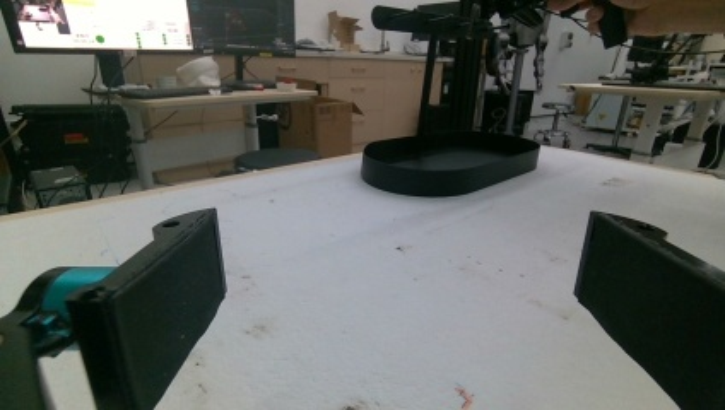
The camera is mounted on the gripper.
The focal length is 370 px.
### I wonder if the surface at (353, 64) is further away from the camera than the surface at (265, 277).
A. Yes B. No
A.

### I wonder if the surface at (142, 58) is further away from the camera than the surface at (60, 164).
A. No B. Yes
A.

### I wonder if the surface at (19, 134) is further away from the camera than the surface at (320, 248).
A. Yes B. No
A.

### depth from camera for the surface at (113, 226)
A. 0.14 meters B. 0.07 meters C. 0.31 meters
C.

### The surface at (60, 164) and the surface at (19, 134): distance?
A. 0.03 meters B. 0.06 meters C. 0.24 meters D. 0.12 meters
C.

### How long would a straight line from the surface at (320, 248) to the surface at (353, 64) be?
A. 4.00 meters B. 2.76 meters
B.

